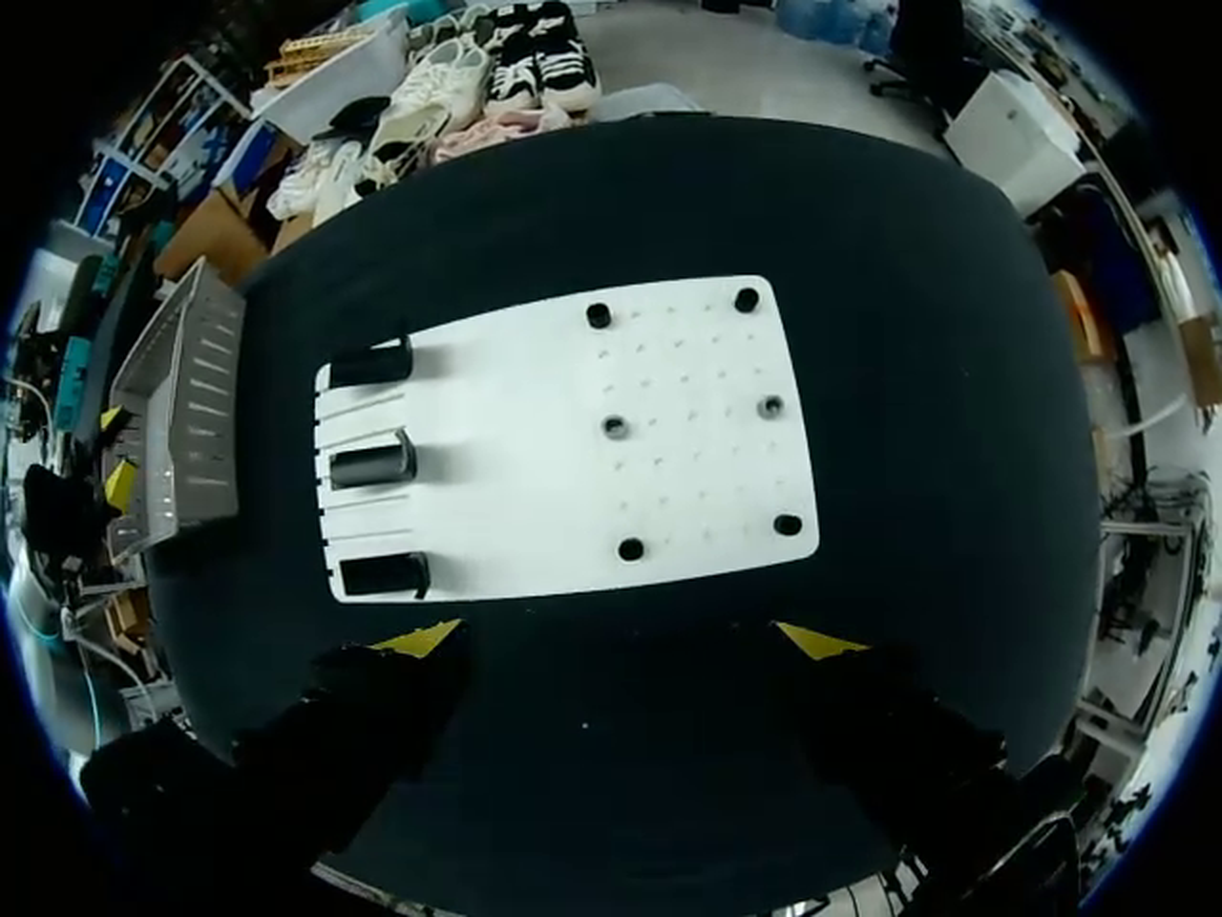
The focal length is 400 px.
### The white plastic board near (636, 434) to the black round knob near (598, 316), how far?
About 65 millimeters

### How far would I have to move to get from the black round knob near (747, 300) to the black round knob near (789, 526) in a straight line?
About 120 millimeters

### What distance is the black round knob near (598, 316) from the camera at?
About 197 millimeters

